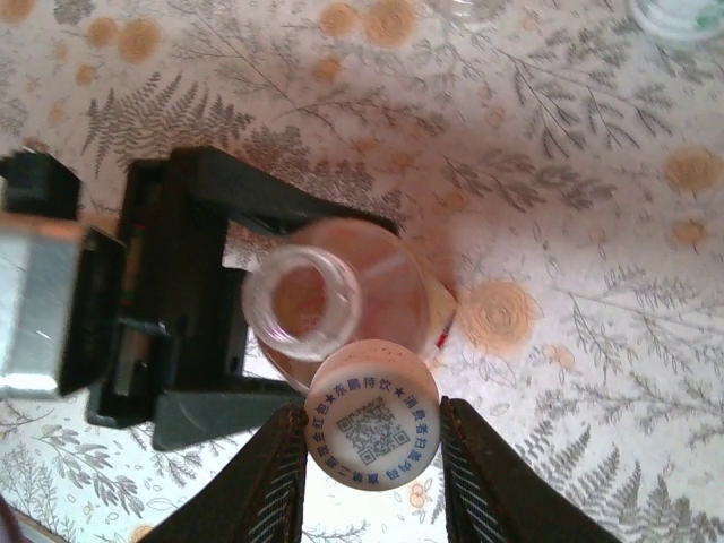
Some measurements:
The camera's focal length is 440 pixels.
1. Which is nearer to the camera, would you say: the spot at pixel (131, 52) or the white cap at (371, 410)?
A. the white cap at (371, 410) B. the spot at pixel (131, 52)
A
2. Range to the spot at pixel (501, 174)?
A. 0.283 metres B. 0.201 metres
A
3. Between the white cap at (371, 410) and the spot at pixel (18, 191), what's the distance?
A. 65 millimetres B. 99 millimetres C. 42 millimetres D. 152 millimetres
B
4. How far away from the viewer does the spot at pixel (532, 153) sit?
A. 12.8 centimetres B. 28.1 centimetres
B
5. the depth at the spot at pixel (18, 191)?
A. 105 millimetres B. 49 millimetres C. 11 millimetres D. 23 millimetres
A
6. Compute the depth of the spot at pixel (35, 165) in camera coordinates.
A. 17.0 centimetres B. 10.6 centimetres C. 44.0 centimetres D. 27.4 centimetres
B
